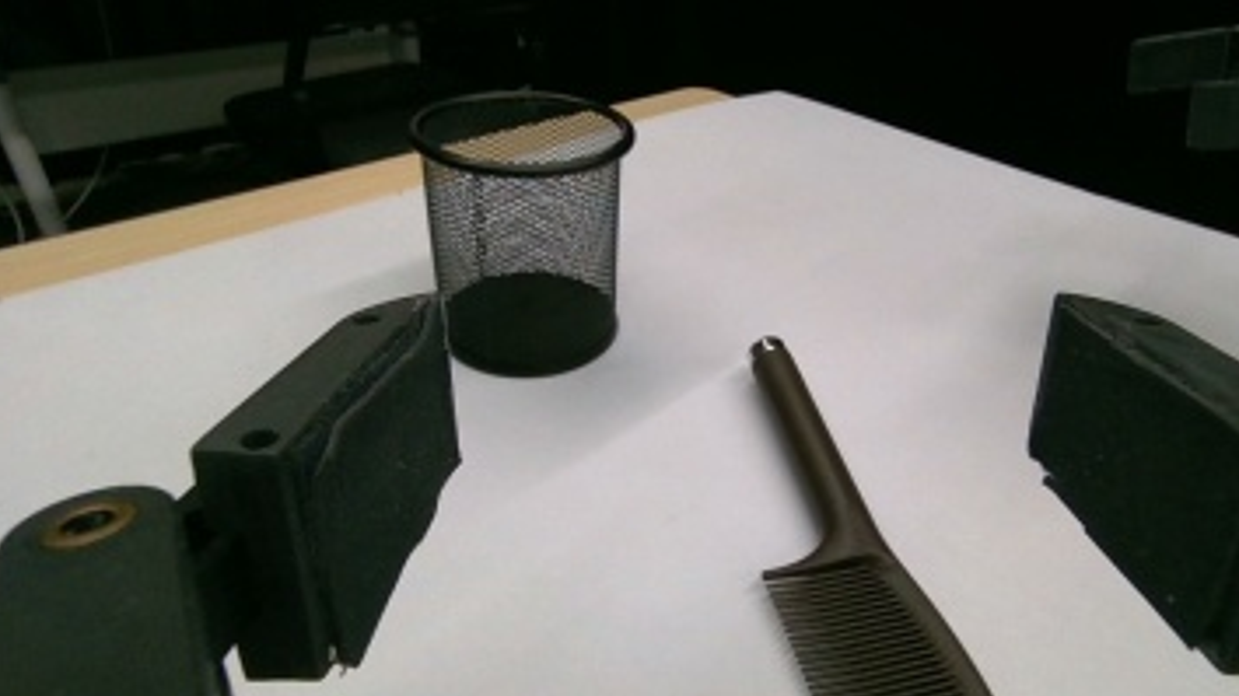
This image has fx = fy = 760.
[request] Someone wants to drag the comb at (855, 564) to the cup at (523, 232). Do they drag it right or left in the picture?
[reply] left
[request] relative to the cup at (523, 232), is the comb at (855, 564) down or up in the photo
[reply] down
[request] Is the 5 in opening of the gripper wide enough for the cup at (523, 232)? (Y/N)
[reply] Y
